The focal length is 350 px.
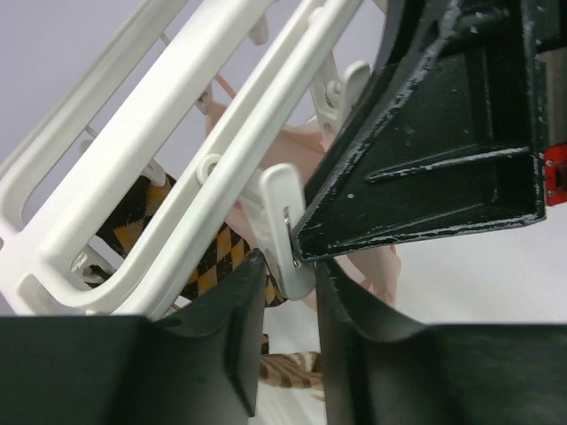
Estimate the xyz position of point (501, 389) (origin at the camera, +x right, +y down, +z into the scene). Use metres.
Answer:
(0.019, 0.016, 0.031)

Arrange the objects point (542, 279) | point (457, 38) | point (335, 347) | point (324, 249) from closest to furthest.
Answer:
1. point (335, 347)
2. point (457, 38)
3. point (324, 249)
4. point (542, 279)

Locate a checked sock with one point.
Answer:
(207, 266)

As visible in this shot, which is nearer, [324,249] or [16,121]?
[324,249]

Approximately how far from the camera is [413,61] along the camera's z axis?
0.11 meters

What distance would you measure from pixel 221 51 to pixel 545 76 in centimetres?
11.4

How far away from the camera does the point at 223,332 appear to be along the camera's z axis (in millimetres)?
65

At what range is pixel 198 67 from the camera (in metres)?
0.14

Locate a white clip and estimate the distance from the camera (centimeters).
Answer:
(282,221), 13.1 centimeters

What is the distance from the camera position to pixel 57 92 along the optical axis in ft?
1.50

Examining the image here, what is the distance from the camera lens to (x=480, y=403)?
30 mm

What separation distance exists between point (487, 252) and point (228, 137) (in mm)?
438

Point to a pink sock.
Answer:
(297, 159)

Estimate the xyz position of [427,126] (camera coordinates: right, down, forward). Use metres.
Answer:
(0.048, -0.030, 0.119)

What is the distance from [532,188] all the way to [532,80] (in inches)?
1.29

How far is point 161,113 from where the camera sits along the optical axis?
0.14m

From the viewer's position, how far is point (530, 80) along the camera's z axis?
0.10 metres

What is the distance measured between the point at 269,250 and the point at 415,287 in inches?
15.07

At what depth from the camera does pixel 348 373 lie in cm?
6.2

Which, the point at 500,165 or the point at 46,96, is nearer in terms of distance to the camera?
the point at 500,165
